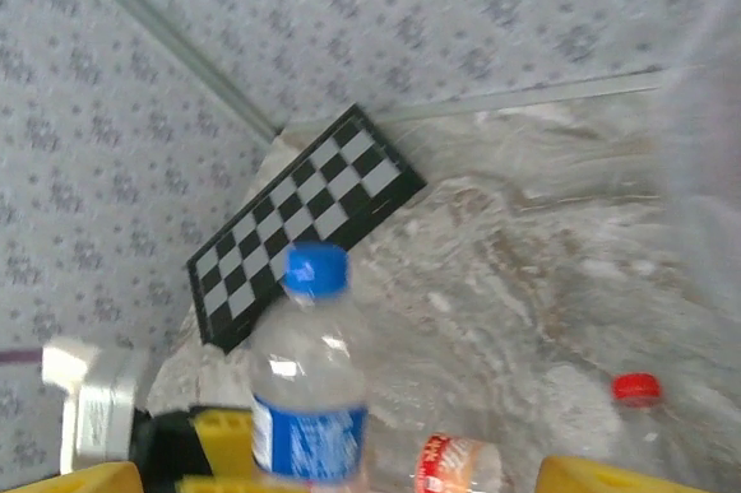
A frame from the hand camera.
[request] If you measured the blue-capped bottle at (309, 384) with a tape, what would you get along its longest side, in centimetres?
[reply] 12.0 centimetres
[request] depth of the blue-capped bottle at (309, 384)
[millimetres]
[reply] 233 millimetres
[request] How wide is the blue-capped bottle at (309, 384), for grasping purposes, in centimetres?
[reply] 5.6 centimetres
